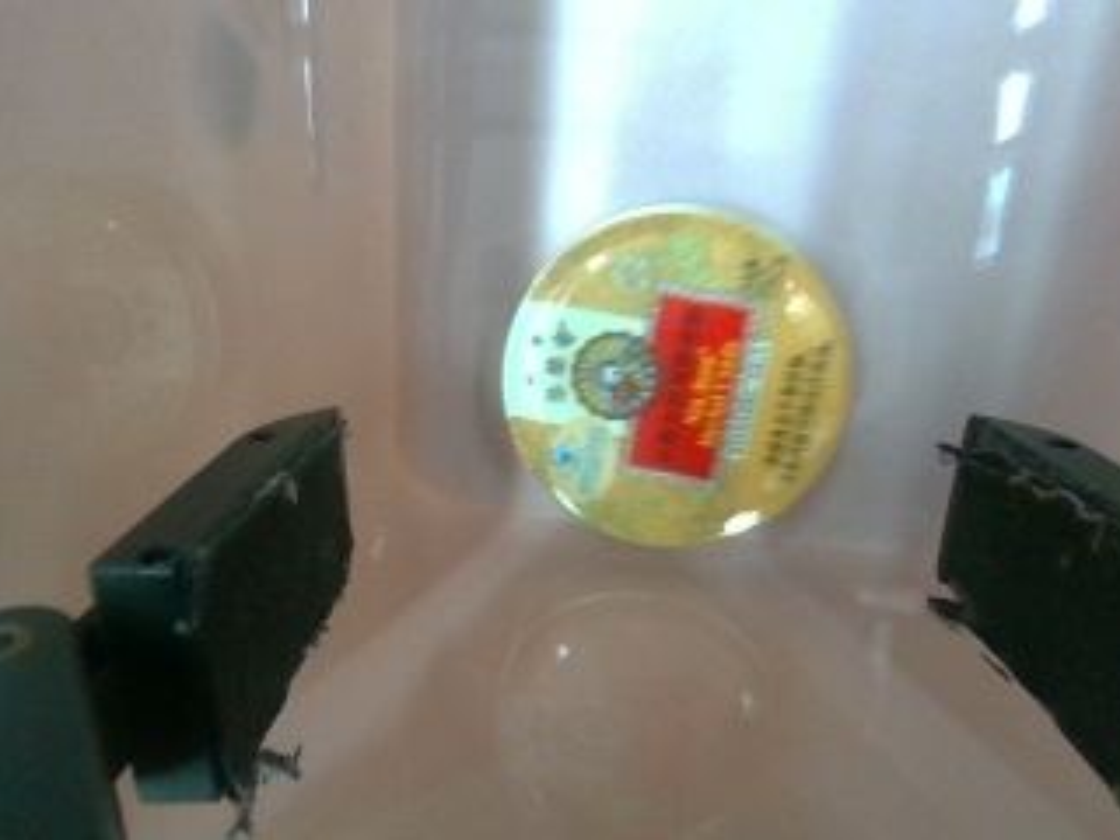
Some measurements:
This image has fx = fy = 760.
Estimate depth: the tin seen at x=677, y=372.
15.5 cm
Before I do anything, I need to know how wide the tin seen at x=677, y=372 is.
6.9 cm
